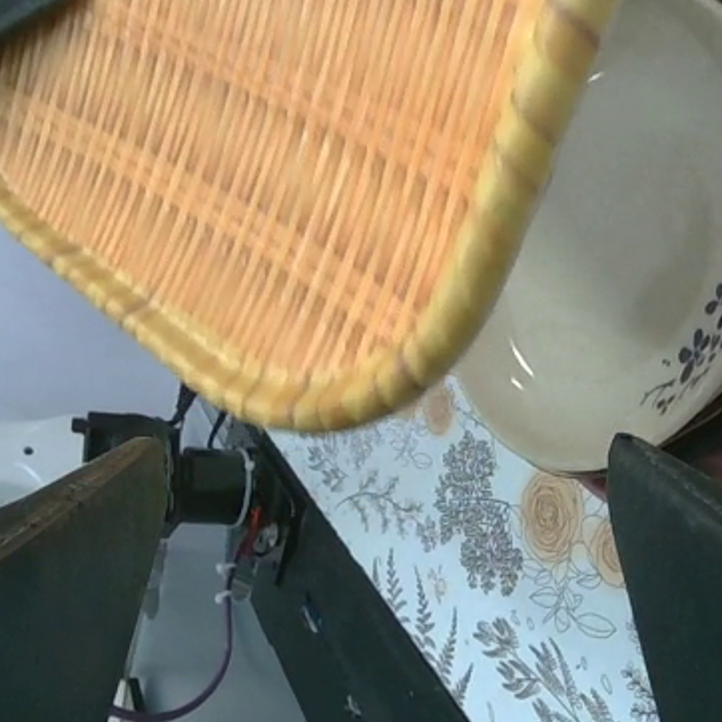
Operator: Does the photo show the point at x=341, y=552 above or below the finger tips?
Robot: below
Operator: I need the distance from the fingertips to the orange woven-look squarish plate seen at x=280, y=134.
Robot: around 2.8 inches
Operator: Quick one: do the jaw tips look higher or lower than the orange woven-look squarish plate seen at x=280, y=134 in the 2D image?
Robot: lower
